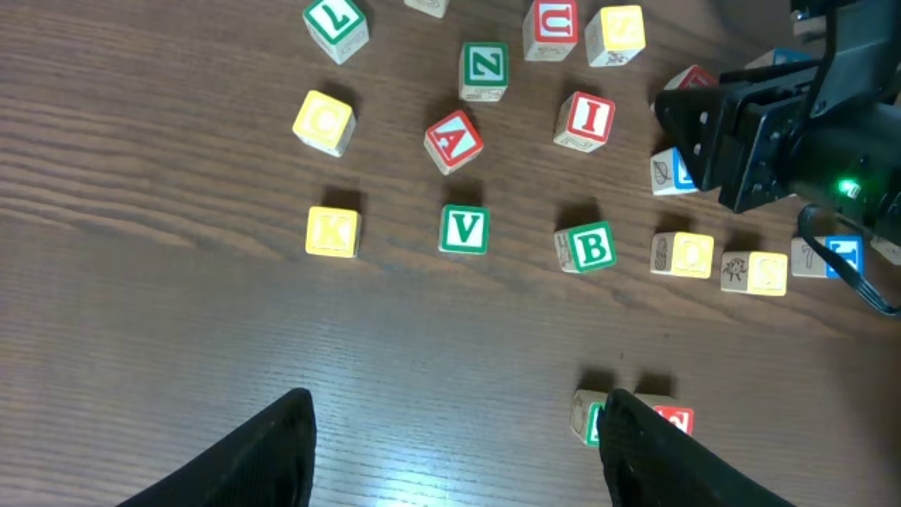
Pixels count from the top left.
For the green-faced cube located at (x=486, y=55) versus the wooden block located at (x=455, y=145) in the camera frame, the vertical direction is up.
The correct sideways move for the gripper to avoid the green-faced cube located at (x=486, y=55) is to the left.
